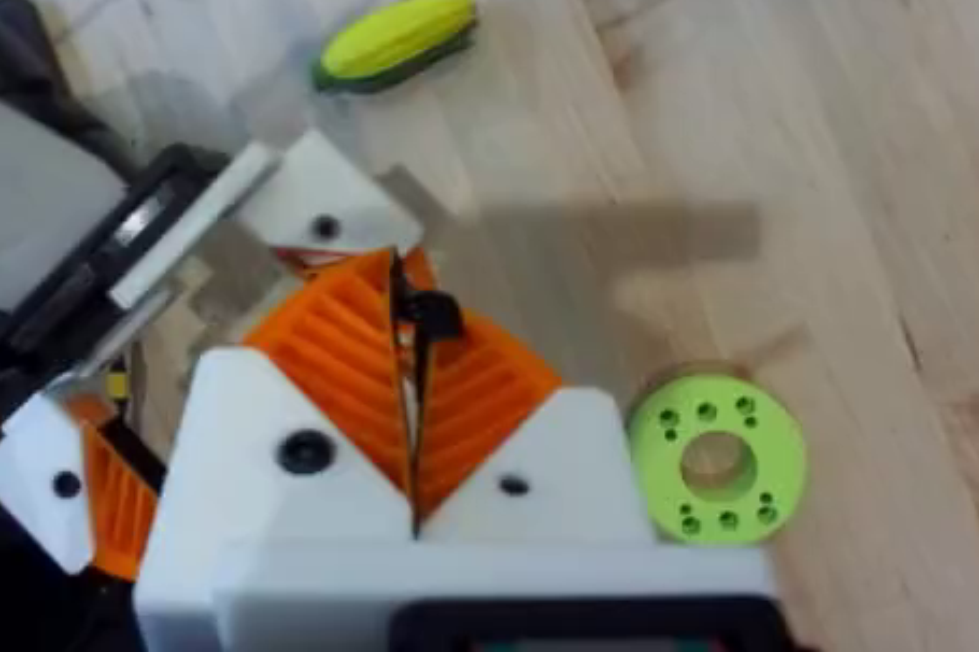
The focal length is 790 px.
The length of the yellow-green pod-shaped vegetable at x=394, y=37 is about 9.3 centimetres.
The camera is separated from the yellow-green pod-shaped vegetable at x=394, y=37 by 40.1 centimetres.
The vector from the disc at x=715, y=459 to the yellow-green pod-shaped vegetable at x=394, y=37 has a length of 27.9 centimetres.
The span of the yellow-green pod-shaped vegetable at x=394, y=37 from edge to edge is 3.9 centimetres.
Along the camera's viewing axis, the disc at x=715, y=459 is 41.9 centimetres out.
